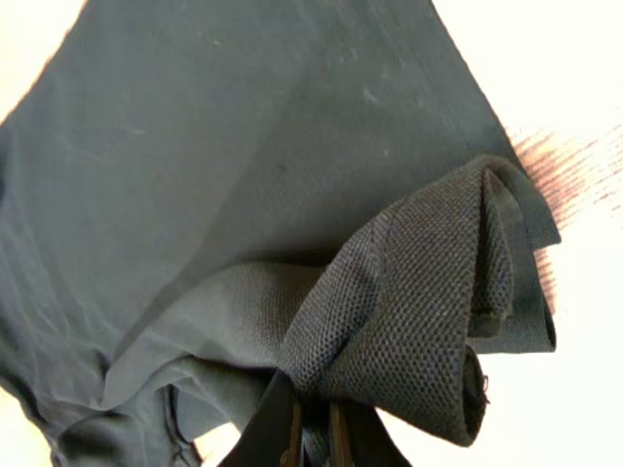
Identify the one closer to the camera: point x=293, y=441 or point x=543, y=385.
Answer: That's point x=293, y=441.
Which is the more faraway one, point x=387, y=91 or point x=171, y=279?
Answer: Point x=171, y=279 sits farther back.
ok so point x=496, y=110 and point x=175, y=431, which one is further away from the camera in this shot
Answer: Point x=175, y=431 is more distant.
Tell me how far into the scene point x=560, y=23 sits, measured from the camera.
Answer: 5.9 in from the camera.
